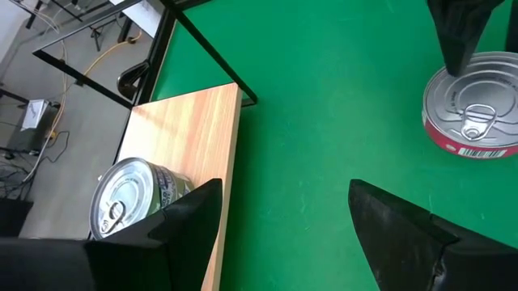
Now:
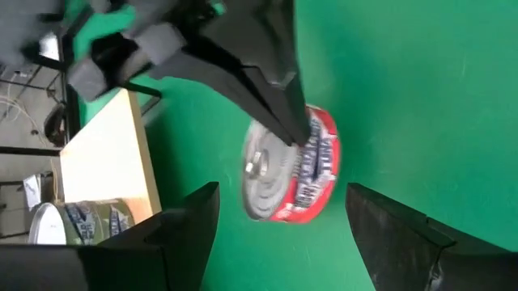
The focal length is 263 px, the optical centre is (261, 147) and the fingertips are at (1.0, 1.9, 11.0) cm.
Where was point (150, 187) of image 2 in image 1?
[227, 181]
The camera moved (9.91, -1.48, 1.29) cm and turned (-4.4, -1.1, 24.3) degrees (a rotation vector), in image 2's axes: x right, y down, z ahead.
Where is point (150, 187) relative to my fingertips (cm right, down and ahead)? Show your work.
Match in image 1: (227, 181)
Lens distortion: small
Without the rotation = (227, 181) rotated by (4.4, 1.1, -24.3) degrees = (245, 171)
Shift in x = 245 − 150 = 95 px
Pixels from centre = 245 − 261 = -16 px
Depth = (focal length × move right − pixels from centre × move ahead) ÷ shift = (263 × 9.91 − (-16) × 1.29) ÷ 95 = (2606.33 − (-20.64)) ÷ 95 = 2626.97 ÷ 95 = 27.7 cm
Right of the camera = (x − centre x) × depth ÷ focal length = (150 − 261) × 27.7 ÷ 263 = -11.7 cm
Down from the camera = (y − centre y) × depth ÷ focal length = (187 − 147) × 27.7 ÷ 263 = 4.2 cm
From the fingertips = (right, down, depth) − fingertips = (-11.7, 4.2, 27.7) − (1.0, 1.9, 11.0) = (-12.7, 2.3, 16.7) cm
Would closing now pinch that exact spot? no
